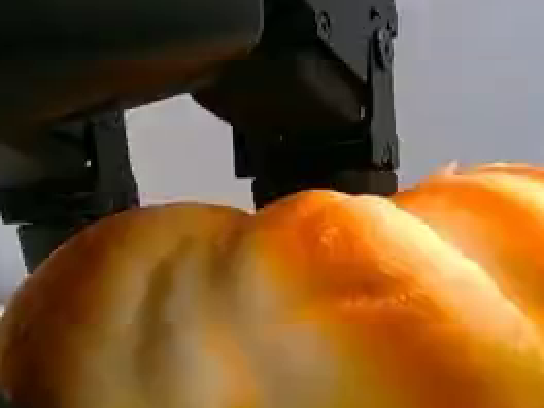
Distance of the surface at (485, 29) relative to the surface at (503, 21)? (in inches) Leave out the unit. 0.4
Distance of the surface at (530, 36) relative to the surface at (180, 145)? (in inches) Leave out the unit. 7.2
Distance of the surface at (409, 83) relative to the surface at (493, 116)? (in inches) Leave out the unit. 1.9
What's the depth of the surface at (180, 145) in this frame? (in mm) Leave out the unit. 409
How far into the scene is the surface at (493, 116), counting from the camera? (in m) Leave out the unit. 0.421
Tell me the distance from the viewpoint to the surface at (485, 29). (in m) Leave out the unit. 0.405
